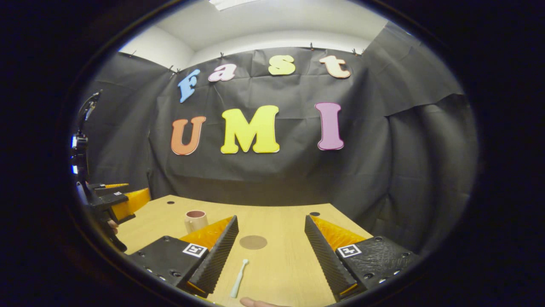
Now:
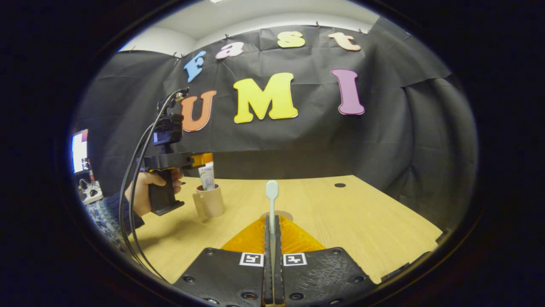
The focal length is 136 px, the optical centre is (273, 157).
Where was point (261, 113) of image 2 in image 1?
[246, 146]
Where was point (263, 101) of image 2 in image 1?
[248, 134]
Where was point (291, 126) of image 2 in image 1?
[273, 160]
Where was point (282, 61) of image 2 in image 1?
[270, 91]
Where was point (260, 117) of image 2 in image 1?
[245, 149]
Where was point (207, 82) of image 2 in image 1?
[198, 105]
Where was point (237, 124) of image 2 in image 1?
[223, 154]
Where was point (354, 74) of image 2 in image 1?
[337, 107]
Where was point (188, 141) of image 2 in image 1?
[177, 164]
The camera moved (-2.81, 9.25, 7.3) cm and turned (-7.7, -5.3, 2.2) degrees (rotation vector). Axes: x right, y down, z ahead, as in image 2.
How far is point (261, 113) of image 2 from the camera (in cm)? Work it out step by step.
Match in image 1: (246, 146)
Lens distortion: too large to triangulate
Depth: about 71.5 cm
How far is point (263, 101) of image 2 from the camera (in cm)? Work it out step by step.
Match in image 1: (248, 134)
Lens distortion: too large to triangulate
Depth: about 70.6 cm
